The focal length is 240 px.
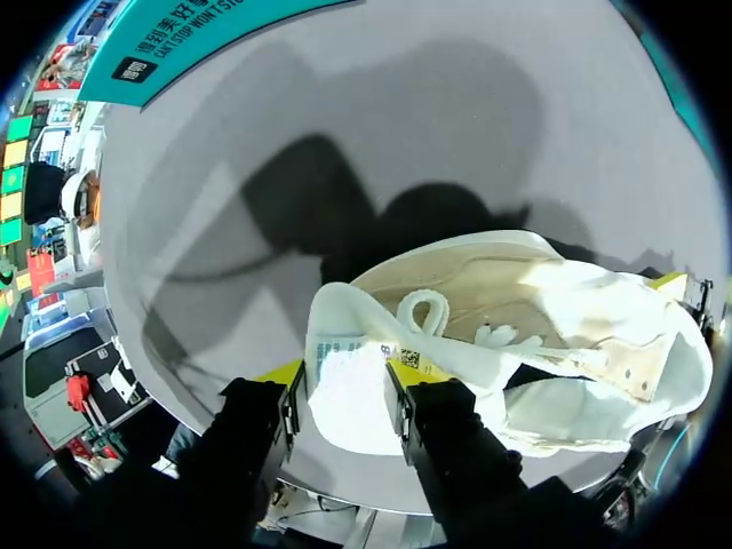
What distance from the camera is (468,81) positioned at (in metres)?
0.110

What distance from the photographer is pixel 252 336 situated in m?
0.206

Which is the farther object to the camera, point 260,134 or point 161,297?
point 161,297

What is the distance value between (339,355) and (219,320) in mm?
167

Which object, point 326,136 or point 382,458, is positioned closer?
point 326,136

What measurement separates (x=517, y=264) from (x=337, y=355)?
11.7cm

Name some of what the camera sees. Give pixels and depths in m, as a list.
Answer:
- white labelled tongue (349, 376): 0.114 m

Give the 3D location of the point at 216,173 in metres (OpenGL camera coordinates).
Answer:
(-0.125, 0.089, -0.179)

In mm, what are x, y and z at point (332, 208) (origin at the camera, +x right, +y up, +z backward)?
(-16, 42, -158)

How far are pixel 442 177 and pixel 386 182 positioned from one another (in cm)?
3.5

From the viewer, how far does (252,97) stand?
154mm

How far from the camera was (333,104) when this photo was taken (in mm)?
140

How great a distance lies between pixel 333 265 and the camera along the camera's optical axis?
0.166 m

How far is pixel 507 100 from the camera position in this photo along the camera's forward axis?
10.5cm

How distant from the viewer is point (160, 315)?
0.262 meters

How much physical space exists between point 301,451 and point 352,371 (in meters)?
0.224

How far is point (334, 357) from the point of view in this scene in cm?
11.5
